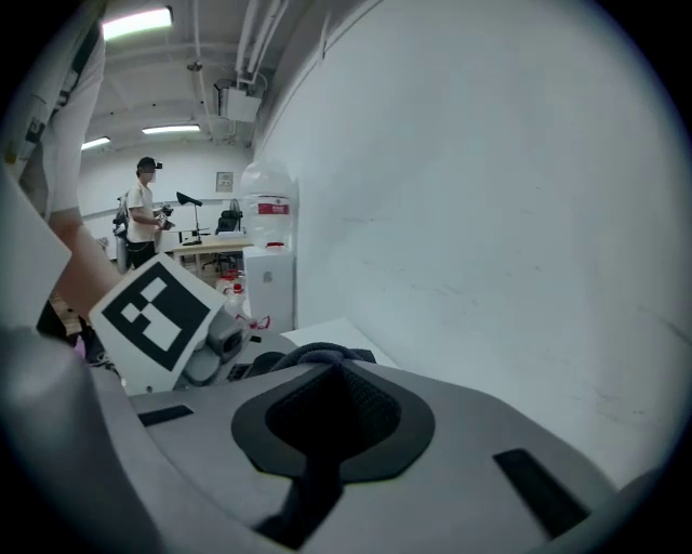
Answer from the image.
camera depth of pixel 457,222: 255 millimetres
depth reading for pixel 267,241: 896 millimetres
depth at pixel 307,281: 834 millimetres
